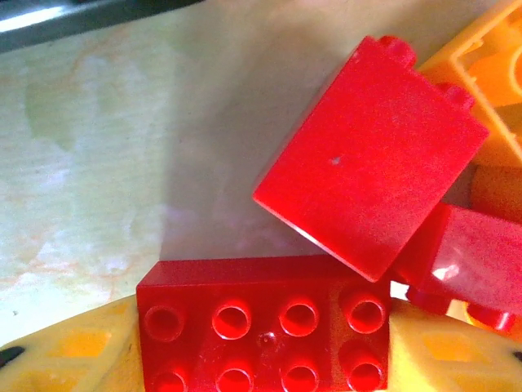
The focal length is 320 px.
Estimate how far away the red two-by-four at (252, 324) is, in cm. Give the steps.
Actual size ~ 5.9 cm
Edges: (139, 324), (388, 324)
Apparent size = 388 - 139 = 249 px
Depth = focal length * actual size / apparent size = 320 * 5.9 / 249 = 7.6 cm
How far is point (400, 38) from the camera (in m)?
0.090
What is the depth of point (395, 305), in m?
0.083
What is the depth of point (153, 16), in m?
0.088
